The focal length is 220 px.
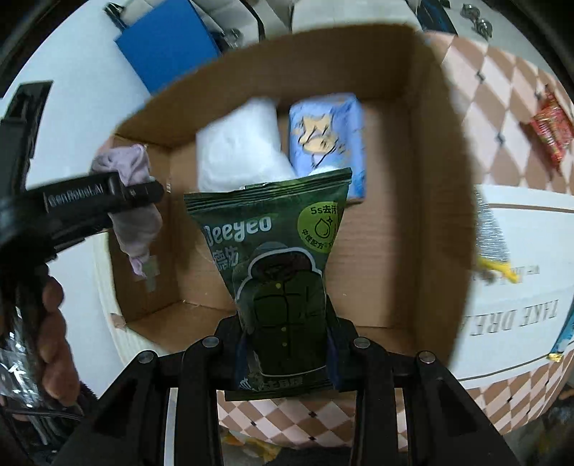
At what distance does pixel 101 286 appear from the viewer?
0.492 m

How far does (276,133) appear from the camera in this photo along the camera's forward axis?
19.4cm

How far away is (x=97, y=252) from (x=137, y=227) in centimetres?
53.2

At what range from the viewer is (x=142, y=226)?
15.9cm

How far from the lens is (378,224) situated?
21.5cm

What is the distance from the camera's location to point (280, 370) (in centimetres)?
8.8

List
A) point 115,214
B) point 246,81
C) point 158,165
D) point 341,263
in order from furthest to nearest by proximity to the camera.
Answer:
1. point 158,165
2. point 341,263
3. point 246,81
4. point 115,214

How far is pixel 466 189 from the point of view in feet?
0.301

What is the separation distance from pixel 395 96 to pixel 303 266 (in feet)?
0.742

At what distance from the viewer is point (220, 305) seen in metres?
0.304

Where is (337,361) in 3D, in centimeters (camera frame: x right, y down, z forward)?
(1.8, 4.1, 6.8)

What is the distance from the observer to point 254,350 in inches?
3.39

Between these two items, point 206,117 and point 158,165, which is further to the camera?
point 158,165

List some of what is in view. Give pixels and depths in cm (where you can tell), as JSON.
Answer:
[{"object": "checked tablecloth", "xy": [502, 107]}, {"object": "red snack bag", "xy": [551, 129]}, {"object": "dark green wipes packet", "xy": [280, 272], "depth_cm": 8.0}, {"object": "box", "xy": [437, 179], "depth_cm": 13.5}]

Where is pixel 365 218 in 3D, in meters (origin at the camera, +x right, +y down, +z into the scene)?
(0.083, -0.027, 0.220)

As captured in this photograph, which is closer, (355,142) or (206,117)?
(355,142)

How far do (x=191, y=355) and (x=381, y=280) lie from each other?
0.684ft

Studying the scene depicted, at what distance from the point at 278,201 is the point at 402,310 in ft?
0.695
